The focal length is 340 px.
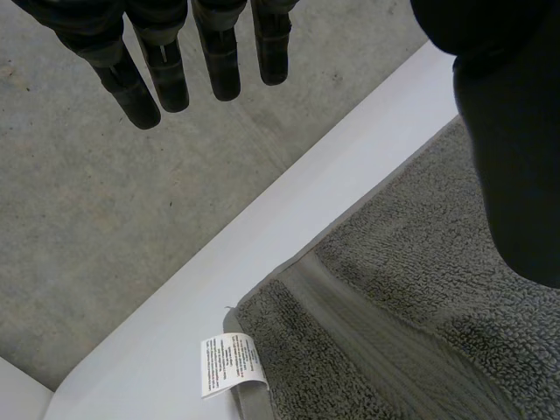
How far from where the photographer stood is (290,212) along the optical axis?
0.485 metres

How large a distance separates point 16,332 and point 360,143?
0.630 m

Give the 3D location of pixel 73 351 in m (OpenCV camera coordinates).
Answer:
(-0.358, 0.240, 0.590)

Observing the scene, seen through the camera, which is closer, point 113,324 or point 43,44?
point 43,44

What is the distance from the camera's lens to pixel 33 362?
56.8cm

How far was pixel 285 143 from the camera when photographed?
2.254 ft

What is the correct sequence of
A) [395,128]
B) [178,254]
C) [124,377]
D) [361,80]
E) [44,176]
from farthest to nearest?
[361,80] → [178,254] → [44,176] → [395,128] → [124,377]

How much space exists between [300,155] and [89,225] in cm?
40.8

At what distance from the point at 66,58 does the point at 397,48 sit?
2.129 ft

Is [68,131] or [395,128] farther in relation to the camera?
[68,131]

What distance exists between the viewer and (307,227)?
41.0 centimetres

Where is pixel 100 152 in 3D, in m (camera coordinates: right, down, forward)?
(-0.302, -0.101, 0.571)

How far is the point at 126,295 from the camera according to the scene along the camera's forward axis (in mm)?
611

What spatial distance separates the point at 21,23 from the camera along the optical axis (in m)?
0.513

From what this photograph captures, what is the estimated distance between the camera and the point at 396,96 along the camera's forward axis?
0.593 metres

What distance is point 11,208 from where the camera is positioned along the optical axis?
535mm

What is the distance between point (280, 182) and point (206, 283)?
0.824 ft

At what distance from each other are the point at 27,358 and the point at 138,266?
22.6 cm

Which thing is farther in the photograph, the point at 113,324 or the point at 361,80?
the point at 361,80

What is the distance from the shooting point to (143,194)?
1.975 feet

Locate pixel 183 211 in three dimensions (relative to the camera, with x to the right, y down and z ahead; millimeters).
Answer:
(-179, -3, 630)

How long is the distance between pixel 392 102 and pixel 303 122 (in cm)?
18.4

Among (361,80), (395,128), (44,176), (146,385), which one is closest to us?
(146,385)
